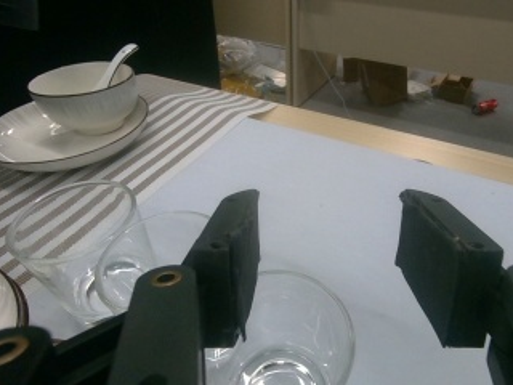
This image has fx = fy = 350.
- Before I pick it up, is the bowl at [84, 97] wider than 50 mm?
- Yes.
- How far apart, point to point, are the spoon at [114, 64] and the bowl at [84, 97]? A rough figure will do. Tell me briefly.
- 93 mm
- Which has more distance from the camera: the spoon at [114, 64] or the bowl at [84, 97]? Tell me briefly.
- the spoon
